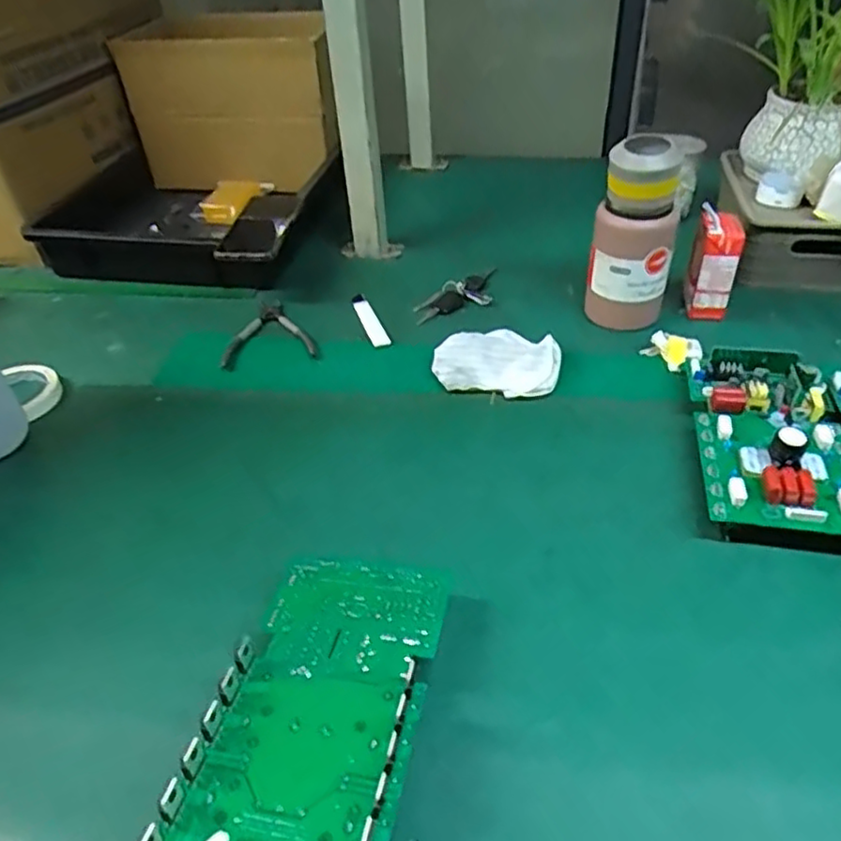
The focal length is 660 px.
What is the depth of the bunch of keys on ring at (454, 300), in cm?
85.2
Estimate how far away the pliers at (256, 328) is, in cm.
79.8
